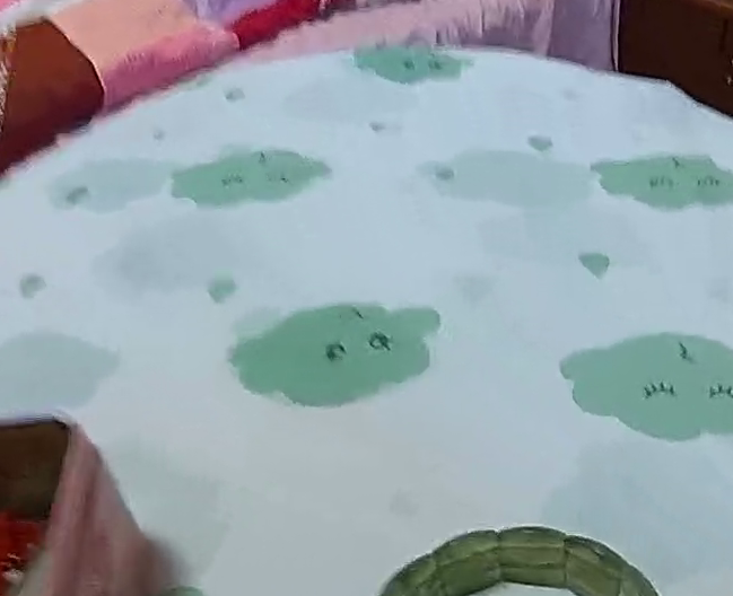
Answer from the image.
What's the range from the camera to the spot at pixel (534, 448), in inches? 7.2 inches
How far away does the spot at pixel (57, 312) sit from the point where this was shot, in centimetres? 25.4 centimetres
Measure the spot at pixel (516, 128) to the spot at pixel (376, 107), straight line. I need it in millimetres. 71 millimetres
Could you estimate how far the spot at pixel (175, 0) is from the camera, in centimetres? 87.5 centimetres
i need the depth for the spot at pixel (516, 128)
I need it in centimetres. 32.0 centimetres
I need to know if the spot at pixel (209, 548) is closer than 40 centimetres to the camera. yes
